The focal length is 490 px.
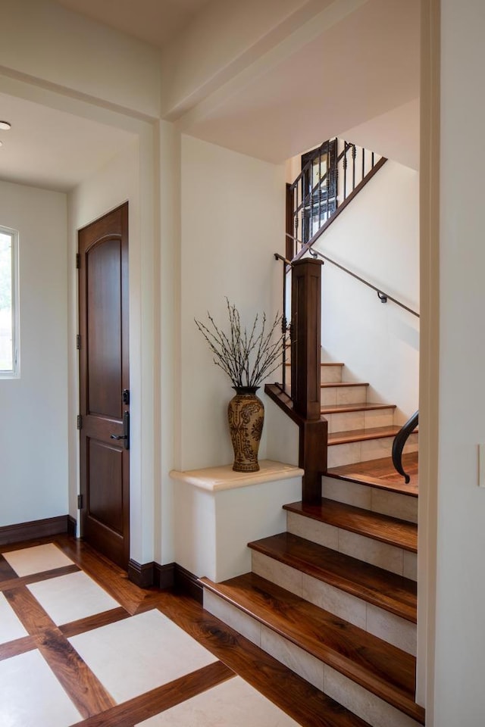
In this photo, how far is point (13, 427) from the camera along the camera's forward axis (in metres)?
3.72

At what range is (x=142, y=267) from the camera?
294 cm

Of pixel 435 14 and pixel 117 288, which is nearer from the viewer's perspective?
pixel 435 14

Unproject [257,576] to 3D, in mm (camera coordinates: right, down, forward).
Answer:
(82, 1178, 2725)

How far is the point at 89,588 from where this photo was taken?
293cm

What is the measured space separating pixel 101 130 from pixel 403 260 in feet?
8.49

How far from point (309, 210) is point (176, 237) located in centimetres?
298

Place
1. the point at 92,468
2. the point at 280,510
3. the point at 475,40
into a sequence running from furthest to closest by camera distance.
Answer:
the point at 92,468
the point at 280,510
the point at 475,40

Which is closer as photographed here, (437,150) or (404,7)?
(437,150)

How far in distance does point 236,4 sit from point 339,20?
2.21 ft

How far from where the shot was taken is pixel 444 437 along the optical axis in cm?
146

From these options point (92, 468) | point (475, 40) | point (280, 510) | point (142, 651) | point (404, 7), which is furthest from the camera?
point (92, 468)

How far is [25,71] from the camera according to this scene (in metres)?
2.44

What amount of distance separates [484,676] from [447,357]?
2.93 feet

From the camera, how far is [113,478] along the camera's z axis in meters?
3.31

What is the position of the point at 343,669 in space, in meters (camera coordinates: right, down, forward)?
(0.39, 1.17, 1.89)

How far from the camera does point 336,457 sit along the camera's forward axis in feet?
10.5

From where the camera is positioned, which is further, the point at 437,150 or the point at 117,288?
the point at 117,288

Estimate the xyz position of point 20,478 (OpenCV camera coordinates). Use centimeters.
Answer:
(-169, 87, 375)

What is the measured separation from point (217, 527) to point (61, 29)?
2.73m

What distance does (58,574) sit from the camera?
10.3 ft

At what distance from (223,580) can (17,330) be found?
2421 mm

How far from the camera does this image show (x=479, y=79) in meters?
1.38
